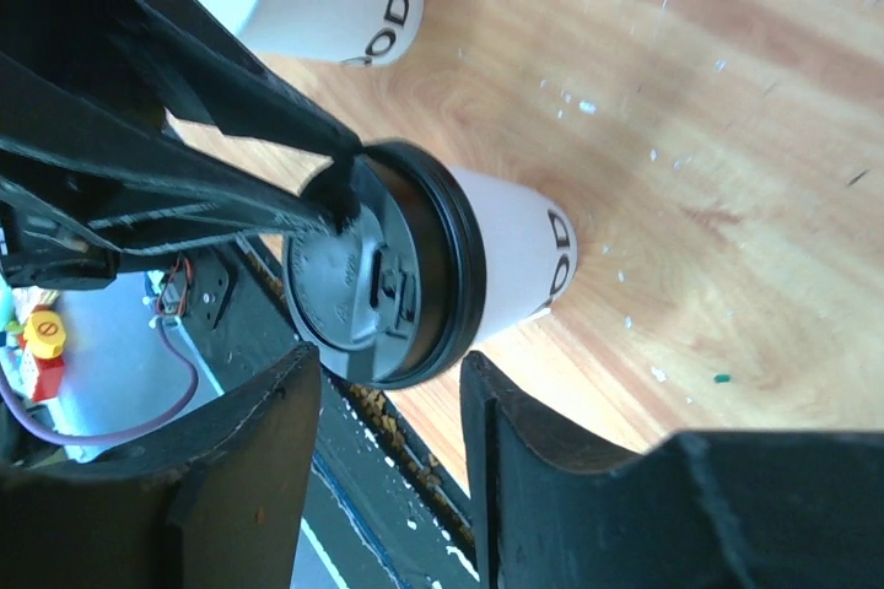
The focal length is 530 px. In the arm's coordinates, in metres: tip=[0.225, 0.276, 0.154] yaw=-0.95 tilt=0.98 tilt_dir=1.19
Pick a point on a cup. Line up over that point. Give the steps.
Cup: at (448, 260)
Where the gripper would land: (425, 345)
Error right in the image ≈ 0.006 m
Error up in the image ≈ 0.026 m
Image right, in the arm's axes = (cos(yaw), sin(yaw)) = (cos(-0.95), sin(-0.95)) = (0.582, -0.813)
Image up, in the arm's axes = (-sin(yaw), cos(yaw)) = (0.813, 0.582)
Move = error right · image right + error up · image up = 0.006 · (0.582, -0.813) + 0.026 · (0.813, 0.582) = (0.025, 0.010) m
Goal = tip + move = (0.225, 0.276) + (0.025, 0.010) = (0.250, 0.286) m
Distance to move = √(0.025² + 0.010²) = 0.027 m
Lined up already (within 0.02 m)? 0.027 ≥ 0.02, so no
